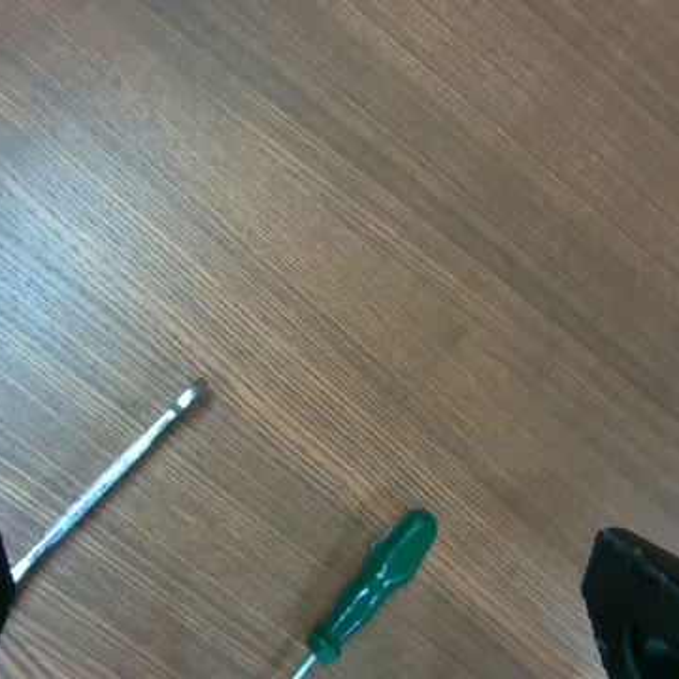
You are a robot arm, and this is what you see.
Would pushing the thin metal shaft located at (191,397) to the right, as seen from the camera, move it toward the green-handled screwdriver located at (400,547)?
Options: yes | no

yes

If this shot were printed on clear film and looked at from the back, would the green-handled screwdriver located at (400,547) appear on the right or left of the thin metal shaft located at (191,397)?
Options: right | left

left

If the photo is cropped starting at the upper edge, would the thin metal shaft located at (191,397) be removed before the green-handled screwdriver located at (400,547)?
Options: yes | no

yes

